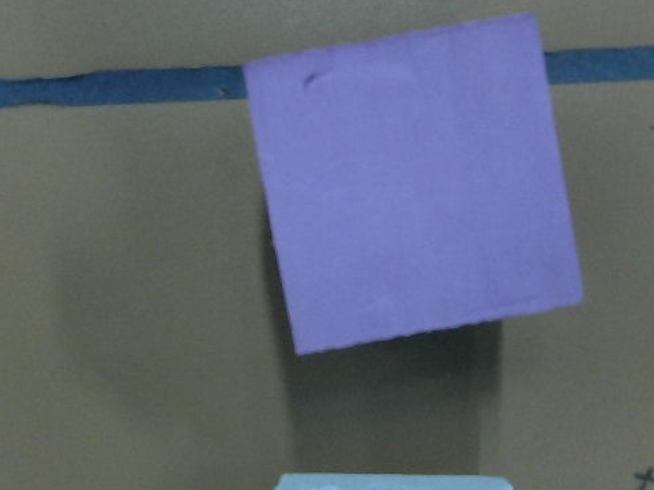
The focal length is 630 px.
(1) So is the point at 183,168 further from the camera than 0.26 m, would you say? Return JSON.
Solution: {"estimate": false}
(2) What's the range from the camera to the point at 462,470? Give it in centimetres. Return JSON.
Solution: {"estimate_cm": 18.8}
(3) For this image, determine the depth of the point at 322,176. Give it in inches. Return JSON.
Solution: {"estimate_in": 4.9}
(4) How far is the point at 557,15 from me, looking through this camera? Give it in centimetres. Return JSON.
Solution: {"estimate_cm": 18.2}
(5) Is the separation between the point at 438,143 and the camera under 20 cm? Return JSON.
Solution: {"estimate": true}
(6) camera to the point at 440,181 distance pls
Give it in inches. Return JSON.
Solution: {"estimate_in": 4.9}
